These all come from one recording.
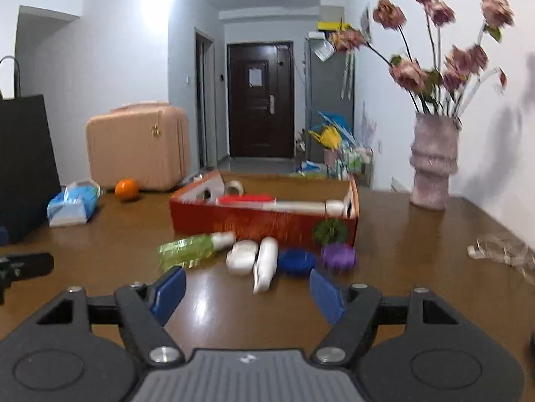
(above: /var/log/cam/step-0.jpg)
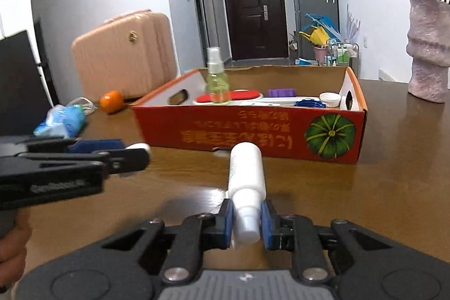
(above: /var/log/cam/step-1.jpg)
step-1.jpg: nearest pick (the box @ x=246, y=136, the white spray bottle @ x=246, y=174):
the white spray bottle
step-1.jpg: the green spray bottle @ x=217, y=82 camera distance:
36.2 centimetres
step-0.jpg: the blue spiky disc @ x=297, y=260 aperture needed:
5.3 centimetres
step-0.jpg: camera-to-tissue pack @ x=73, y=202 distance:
55.5 centimetres
